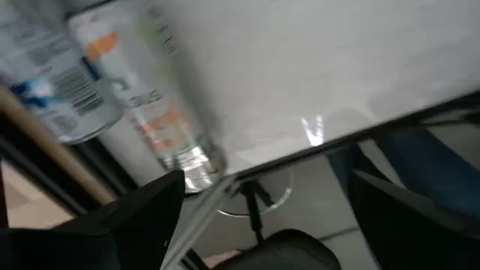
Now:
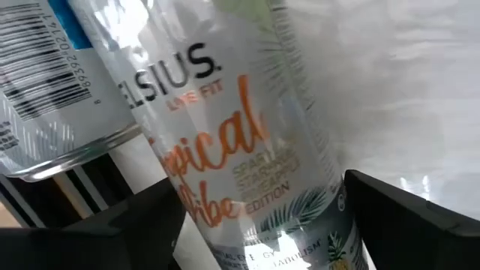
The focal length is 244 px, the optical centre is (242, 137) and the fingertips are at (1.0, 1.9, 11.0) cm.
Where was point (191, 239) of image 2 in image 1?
[146, 160]
